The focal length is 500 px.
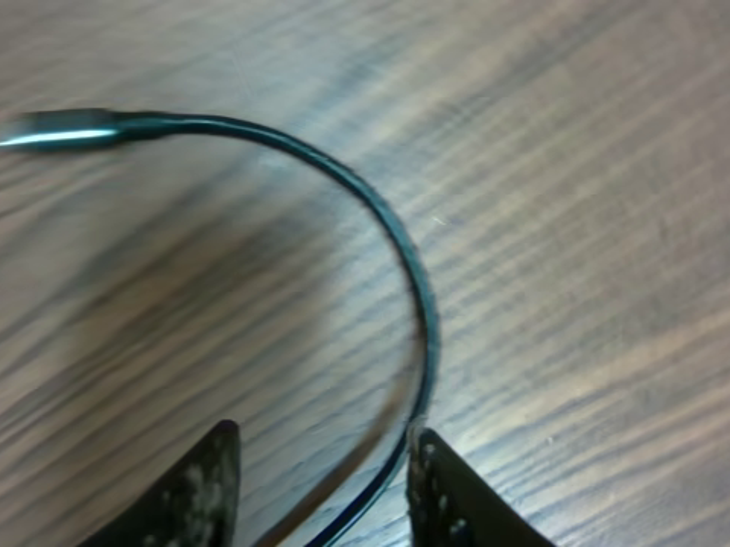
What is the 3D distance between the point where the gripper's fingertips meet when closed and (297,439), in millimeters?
64

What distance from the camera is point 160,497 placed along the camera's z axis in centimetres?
6.3

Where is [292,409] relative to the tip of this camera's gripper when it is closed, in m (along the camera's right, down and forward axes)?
(-0.015, 0.009, 0.059)

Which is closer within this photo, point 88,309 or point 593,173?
point 88,309

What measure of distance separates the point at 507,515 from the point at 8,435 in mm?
146

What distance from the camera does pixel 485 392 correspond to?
0.164 meters

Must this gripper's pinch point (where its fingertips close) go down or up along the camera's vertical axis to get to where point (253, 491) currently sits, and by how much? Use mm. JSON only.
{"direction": "down", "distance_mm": 35}

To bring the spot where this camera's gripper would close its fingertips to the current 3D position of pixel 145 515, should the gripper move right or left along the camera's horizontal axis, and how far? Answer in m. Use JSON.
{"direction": "left", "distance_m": 0.020}

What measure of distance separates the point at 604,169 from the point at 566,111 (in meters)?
0.023

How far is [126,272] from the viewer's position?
0.463 ft

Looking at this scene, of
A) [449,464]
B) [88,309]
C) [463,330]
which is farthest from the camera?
[463,330]

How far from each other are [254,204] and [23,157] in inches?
2.63

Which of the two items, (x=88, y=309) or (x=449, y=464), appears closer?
(x=449, y=464)

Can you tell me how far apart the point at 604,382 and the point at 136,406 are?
152 mm

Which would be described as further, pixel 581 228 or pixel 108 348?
pixel 581 228

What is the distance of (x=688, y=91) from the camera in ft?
0.552

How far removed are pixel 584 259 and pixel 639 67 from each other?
0.064 meters

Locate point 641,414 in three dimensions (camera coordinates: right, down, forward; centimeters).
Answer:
(9.5, 4.8, 17.5)

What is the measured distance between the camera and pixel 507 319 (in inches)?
6.44

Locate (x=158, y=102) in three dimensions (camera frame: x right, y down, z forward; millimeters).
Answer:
(-60, -50, 139)

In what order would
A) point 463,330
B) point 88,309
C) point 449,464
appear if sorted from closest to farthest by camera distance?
1. point 449,464
2. point 88,309
3. point 463,330

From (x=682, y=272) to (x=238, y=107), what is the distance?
0.510ft

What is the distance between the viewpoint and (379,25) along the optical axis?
0.488ft

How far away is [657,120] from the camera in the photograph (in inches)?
6.59

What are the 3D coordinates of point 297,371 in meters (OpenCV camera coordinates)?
(-0.021, 0.030, 0.153)

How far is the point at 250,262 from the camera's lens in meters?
0.147

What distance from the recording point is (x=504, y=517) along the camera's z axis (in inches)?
2.43
